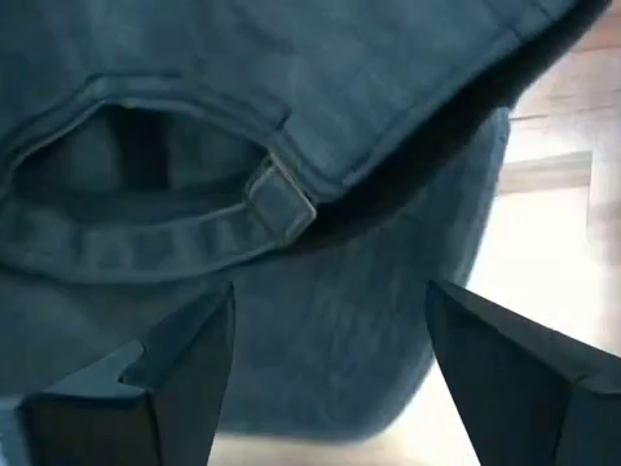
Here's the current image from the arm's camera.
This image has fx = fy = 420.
the strap buckle near (281, 194) distance from viewpoint: 12.5 cm
lens-to-spot at (69, 351) distance: 13.1 cm
sensor-to-spot at (439, 86) distance: 11.8 cm
the spot at (113, 43) depth: 11.3 cm
